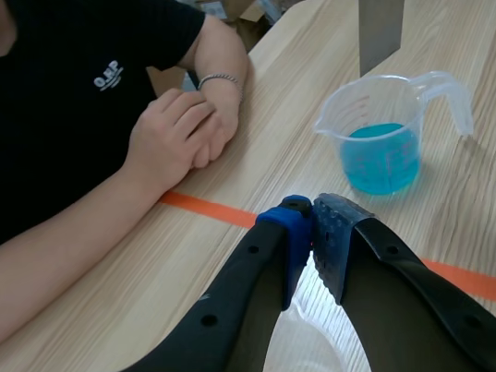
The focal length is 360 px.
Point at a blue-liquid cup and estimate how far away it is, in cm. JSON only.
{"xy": [371, 118], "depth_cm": 37.9}
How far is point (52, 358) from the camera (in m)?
0.362
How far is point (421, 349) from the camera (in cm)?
7.3
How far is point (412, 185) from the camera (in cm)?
36.0
